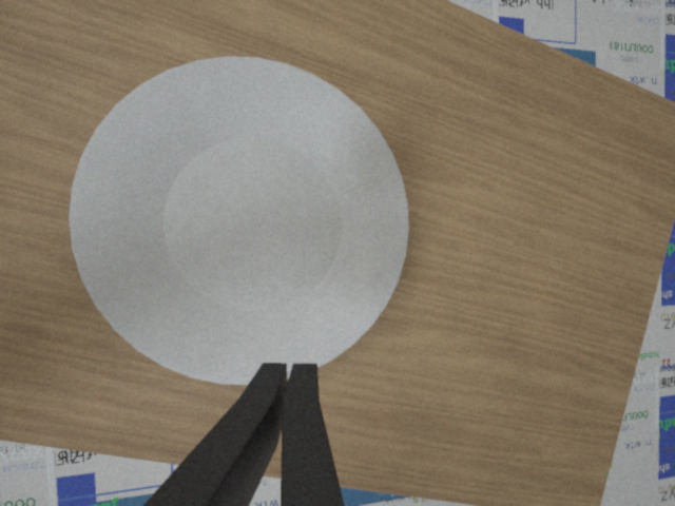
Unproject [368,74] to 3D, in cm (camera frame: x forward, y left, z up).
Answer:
(24.2, -2.4, 14.1)

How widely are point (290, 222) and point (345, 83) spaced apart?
4.60 inches

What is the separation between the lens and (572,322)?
0.921 feet

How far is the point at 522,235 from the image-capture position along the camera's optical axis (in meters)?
0.269

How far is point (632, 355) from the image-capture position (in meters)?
0.293

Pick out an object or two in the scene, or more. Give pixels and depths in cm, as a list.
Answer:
- plate (238, 218): 22.5 cm

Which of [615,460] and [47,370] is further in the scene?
[615,460]

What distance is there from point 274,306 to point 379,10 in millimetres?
245

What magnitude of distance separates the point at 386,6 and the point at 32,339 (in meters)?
0.356

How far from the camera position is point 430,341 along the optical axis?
258mm

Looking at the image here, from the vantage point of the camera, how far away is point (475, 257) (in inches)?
10.33

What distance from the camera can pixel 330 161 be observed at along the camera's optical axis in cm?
23.2

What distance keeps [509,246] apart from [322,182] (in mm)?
172

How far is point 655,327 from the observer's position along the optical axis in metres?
0.297

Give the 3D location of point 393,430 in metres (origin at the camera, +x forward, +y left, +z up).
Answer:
(0.255, -0.047, -0.148)

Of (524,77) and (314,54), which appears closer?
(314,54)

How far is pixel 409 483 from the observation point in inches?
10.21
